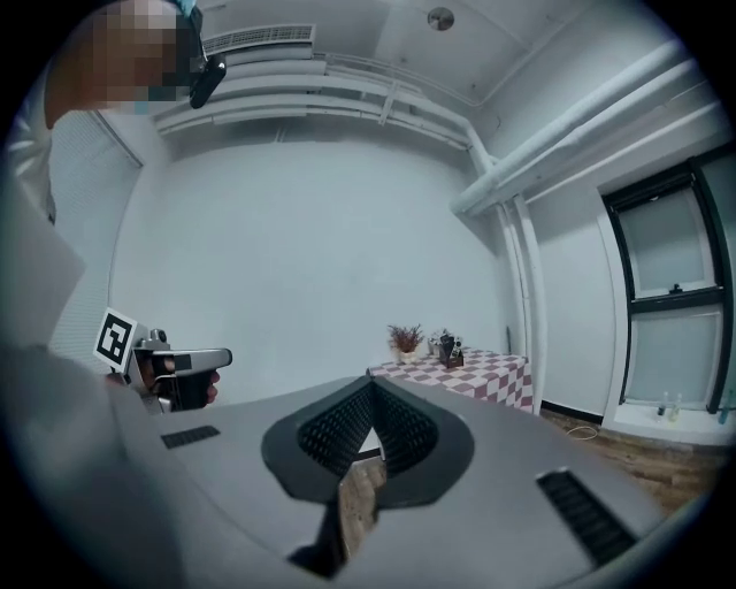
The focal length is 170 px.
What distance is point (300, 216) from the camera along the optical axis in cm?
111.7

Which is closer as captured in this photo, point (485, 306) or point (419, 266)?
point (419, 266)

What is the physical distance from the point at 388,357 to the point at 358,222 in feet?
3.28

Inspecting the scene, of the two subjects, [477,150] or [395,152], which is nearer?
[477,150]

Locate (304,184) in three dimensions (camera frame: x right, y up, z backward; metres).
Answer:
(-0.510, 0.816, -1.148)

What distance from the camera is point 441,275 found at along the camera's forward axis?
1390 millimetres

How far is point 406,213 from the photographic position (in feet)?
4.49

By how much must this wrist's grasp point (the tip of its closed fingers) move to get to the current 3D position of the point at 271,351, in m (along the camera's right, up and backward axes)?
(-0.613, -0.316, -0.861)

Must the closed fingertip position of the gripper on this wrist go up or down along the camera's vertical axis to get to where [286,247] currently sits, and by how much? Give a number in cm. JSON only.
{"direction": "up", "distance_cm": 34.8}

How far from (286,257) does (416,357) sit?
1.16 metres

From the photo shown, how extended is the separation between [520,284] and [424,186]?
124.2 centimetres

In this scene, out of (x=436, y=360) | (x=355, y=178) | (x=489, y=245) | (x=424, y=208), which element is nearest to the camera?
(x=436, y=360)

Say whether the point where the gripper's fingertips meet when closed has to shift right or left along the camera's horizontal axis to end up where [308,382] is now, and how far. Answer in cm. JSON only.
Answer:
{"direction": "left", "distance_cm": 39.5}

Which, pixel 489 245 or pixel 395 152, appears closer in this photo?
pixel 395 152

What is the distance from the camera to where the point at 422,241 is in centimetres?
137.8

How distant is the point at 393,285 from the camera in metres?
1.25

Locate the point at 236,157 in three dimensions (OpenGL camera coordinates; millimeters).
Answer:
(-1125, 1127, -1006)

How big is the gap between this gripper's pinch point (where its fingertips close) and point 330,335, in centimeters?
103.7

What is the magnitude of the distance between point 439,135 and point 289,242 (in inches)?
67.93

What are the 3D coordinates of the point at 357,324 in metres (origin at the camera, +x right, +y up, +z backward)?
(-0.096, -0.218, -1.144)

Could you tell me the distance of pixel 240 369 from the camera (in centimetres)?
89.2

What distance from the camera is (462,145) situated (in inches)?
54.32

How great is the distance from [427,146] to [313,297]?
2.04 metres

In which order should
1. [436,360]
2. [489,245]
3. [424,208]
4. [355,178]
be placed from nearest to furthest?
[436,360] < [355,178] < [424,208] < [489,245]

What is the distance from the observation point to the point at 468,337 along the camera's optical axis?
4.620ft

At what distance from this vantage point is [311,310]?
42.13 inches

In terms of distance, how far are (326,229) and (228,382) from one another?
1221 mm
